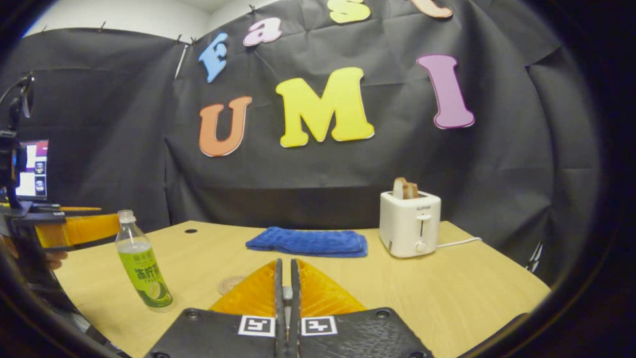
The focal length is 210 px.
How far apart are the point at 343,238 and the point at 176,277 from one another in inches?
18.09

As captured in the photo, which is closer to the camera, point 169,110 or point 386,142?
point 386,142

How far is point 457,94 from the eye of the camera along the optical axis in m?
0.517

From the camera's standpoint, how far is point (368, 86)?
2.194 feet

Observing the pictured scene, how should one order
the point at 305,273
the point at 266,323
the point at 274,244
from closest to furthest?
the point at 266,323
the point at 305,273
the point at 274,244

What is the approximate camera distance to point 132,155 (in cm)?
80.9

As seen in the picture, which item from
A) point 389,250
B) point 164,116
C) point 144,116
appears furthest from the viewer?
point 164,116

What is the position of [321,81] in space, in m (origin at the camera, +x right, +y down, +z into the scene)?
(0.025, -0.423, 0.733)

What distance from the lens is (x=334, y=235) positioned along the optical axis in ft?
2.033

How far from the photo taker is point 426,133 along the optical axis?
0.592 meters

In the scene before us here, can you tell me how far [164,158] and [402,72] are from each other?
1.287 metres

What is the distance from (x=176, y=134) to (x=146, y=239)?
986mm

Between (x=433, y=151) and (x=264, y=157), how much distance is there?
615 mm

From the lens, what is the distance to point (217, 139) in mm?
876

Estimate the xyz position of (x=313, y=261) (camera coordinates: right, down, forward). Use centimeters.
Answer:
(-0.6, 23.5, 48.8)

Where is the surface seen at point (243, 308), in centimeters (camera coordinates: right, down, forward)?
(-3.2, 7.0, 7.7)

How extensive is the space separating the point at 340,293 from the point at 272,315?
0.126 feet

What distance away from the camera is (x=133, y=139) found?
0.814 m

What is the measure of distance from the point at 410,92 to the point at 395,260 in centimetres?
57.8

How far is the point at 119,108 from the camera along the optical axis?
732 mm

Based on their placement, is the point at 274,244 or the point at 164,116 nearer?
the point at 274,244

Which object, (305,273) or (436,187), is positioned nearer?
(305,273)

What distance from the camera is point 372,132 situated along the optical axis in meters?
0.668
